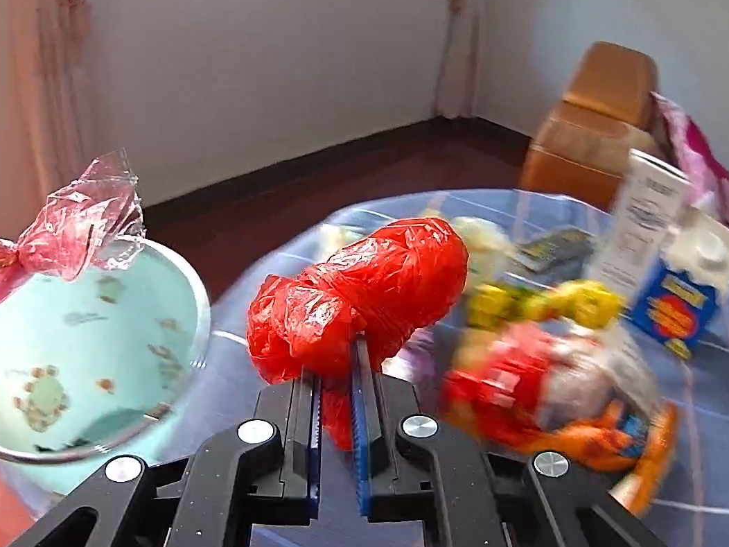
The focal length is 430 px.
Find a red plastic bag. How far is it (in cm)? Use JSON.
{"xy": [389, 284], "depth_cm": 12.6}
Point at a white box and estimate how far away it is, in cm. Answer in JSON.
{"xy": [651, 194], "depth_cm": 27.3}
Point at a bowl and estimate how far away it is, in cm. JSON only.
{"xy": [70, 369], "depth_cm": 37.6}
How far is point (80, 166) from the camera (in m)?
0.940
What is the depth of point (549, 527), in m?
0.047
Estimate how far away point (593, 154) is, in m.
0.957
